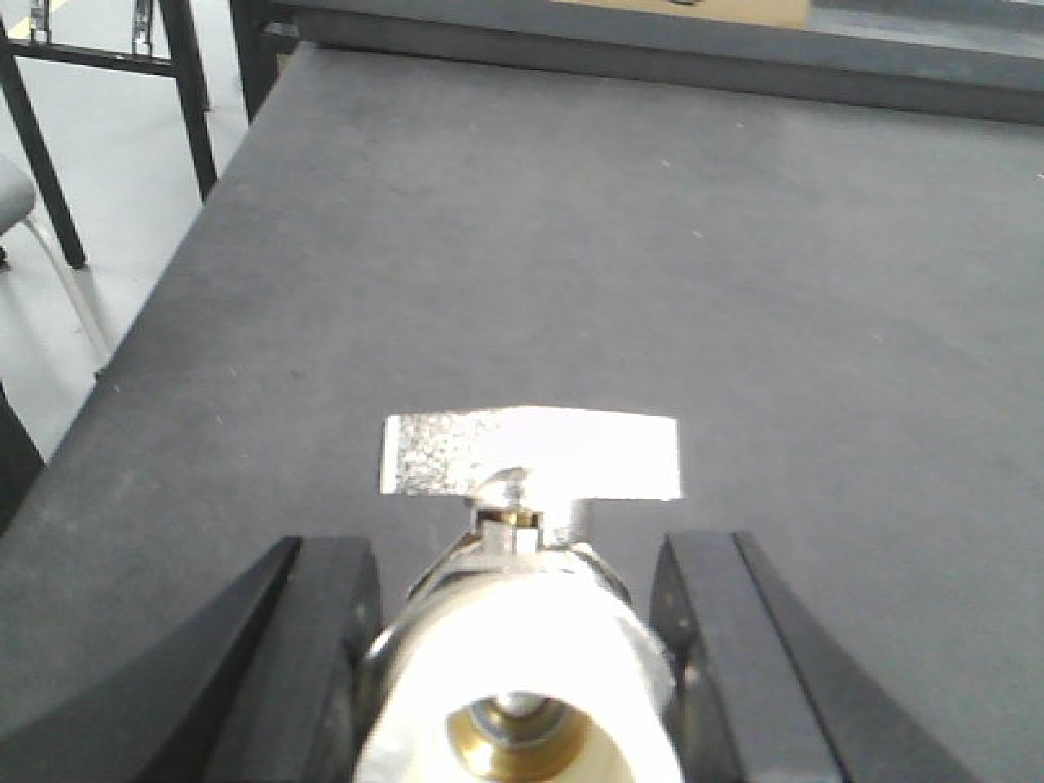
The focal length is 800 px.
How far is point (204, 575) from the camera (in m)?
0.414
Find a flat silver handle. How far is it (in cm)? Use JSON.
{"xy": [530, 455], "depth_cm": 12.2}
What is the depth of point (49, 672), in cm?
37.5
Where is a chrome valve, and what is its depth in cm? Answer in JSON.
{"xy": [519, 627], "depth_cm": 9.5}
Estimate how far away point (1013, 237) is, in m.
0.786
